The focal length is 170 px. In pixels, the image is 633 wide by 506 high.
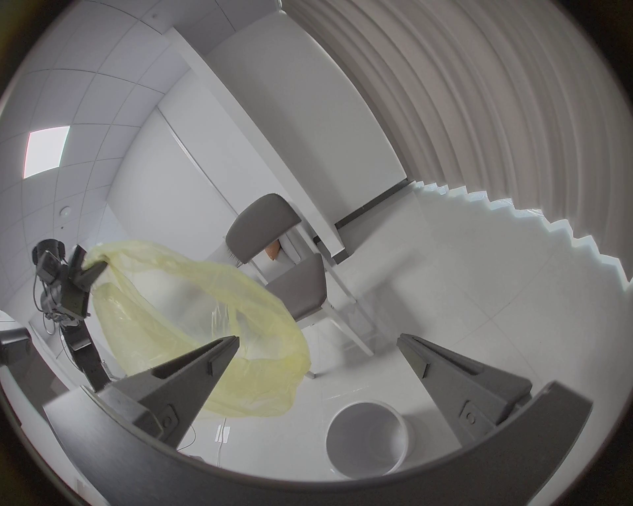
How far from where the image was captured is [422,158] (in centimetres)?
132.7

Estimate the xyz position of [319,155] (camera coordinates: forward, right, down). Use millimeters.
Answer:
(1733, 39, -1072)

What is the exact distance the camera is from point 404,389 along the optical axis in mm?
491

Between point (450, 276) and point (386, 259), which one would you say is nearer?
point (450, 276)

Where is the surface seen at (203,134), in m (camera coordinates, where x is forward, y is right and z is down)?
(1.561, -1.353, -1.418)

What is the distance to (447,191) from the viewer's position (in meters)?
1.275

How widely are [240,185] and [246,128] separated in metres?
0.923

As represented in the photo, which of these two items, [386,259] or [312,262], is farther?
[386,259]

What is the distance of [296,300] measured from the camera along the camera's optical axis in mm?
584

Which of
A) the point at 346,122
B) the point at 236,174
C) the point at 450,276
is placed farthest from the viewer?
the point at 236,174

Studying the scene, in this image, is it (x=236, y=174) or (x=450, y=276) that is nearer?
(x=450, y=276)

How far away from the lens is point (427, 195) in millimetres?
1447

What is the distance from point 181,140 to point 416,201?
111.91 inches

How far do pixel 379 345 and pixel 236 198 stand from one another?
2073mm

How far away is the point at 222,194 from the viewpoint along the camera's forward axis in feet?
6.218

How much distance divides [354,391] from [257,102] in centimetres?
252.7

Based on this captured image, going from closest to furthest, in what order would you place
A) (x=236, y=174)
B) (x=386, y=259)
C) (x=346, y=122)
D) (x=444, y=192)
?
(x=386, y=259) < (x=444, y=192) < (x=346, y=122) < (x=236, y=174)

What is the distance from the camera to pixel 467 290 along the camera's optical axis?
24.00 inches

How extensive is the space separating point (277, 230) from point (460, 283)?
907mm

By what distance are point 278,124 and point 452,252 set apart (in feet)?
6.513

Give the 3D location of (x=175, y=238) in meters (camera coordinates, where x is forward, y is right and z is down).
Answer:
(2.086, -2.078, -0.220)

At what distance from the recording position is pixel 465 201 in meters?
1.032

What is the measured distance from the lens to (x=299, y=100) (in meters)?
1.471
